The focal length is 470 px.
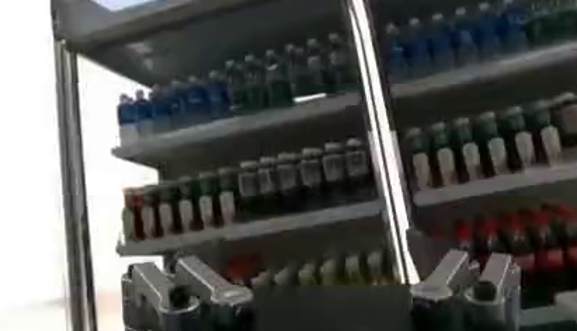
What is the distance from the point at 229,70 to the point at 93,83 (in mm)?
1163

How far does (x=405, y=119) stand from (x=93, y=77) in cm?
169.2

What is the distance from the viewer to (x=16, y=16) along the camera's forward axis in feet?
8.795

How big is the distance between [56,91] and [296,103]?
5.075ft

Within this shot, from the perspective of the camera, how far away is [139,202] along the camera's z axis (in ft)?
5.284

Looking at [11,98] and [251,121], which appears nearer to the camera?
[251,121]

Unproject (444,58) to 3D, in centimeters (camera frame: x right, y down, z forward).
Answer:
(48.9, -33.7, 143.0)

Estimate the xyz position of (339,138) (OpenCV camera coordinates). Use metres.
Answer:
(0.187, -0.102, 1.710)

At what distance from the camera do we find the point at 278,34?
5.486ft

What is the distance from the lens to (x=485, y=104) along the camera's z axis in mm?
1565

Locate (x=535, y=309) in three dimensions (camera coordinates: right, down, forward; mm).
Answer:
(632, 367, 1173)

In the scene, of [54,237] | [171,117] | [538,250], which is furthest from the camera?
[54,237]

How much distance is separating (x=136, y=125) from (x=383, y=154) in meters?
0.933

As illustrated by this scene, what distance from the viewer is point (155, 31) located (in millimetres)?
1560

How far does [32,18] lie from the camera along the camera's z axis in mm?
2637

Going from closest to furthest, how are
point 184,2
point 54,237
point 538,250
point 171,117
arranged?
1. point 538,250
2. point 184,2
3. point 171,117
4. point 54,237

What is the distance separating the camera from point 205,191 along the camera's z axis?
5.107 feet

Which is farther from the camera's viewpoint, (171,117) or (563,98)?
(171,117)

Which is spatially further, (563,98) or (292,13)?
(292,13)

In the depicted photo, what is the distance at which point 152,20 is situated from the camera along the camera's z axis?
151.4cm

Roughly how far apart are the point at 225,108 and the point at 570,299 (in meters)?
1.141

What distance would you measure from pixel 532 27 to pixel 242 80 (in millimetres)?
937

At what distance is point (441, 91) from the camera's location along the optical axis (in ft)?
4.553
